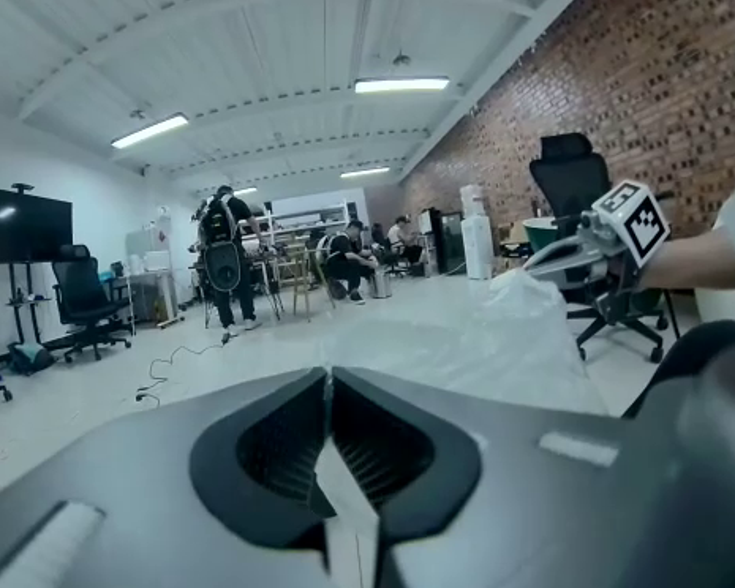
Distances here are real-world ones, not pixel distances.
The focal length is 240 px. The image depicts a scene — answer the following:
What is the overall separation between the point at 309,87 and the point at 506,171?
2.774m

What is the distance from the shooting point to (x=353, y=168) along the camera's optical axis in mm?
4743

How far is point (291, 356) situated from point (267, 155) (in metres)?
4.029

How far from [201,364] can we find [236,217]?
1355 millimetres

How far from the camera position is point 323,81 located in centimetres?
227.0

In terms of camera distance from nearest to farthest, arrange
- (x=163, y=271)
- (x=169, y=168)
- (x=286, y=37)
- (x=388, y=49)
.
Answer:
(x=286, y=37) → (x=388, y=49) → (x=163, y=271) → (x=169, y=168)

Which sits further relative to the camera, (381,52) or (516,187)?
(516,187)

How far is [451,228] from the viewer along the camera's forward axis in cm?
380.1

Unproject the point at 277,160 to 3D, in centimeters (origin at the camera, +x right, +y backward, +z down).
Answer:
(-178.8, -411.9, -269.9)

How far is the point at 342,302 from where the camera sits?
10.102 ft

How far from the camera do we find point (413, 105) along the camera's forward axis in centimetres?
318.4

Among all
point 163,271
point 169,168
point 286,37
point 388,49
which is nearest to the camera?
point 286,37

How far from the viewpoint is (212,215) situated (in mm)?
1839

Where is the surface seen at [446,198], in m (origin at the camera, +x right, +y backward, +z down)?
(1.508, -4.162, -1.730)

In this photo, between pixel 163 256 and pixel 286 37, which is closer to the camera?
pixel 286 37

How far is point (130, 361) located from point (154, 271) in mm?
1447

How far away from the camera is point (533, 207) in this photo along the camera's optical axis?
2274 mm

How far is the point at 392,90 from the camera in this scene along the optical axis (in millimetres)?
2587

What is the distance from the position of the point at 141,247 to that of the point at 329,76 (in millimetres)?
3720

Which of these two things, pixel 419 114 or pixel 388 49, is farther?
pixel 419 114

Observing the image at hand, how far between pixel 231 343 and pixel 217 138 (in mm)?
3452

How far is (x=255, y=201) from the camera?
15.030 ft

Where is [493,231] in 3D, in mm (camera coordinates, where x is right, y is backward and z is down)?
(1808, -3168, -831)
